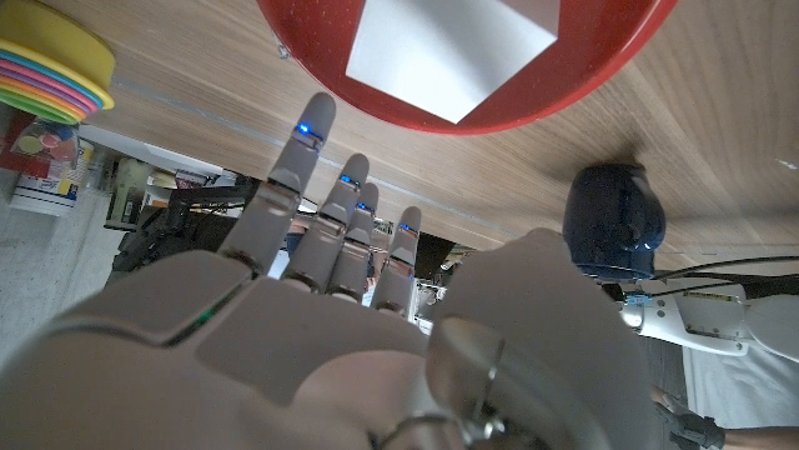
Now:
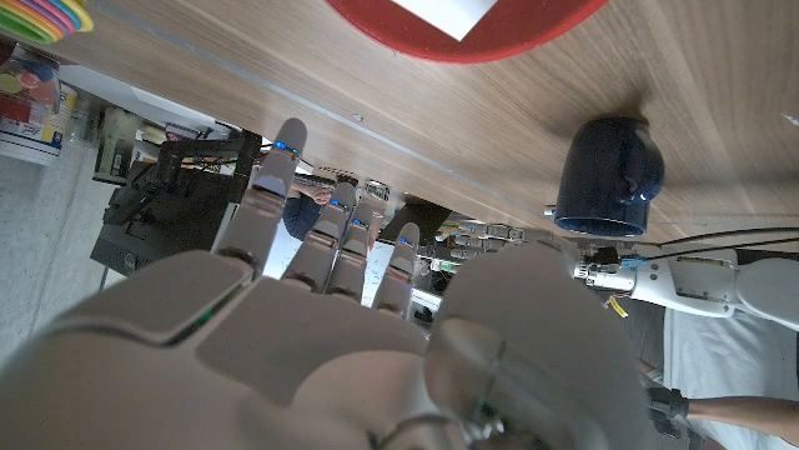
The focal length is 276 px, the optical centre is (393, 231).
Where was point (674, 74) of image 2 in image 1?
[665, 128]
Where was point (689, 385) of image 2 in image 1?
[718, 418]
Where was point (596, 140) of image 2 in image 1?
[594, 187]
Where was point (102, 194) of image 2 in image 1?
[112, 238]
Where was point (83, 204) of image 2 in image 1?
[93, 248]
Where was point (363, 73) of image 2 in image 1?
[365, 131]
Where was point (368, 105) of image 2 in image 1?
[370, 156]
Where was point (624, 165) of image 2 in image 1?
[625, 213]
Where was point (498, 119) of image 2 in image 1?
[497, 166]
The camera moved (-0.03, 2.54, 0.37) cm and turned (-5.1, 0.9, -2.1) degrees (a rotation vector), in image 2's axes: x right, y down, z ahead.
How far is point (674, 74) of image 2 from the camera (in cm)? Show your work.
In image 1: (665, 128)
Lens distortion: small, but non-square pixels can throw off triangulation
Estimated depth ≈ 22.0 cm
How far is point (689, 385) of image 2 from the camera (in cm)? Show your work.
In image 1: (718, 418)
Lens distortion: small, but non-square pixels can throw off triangulation
Estimated depth ≈ 105.0 cm
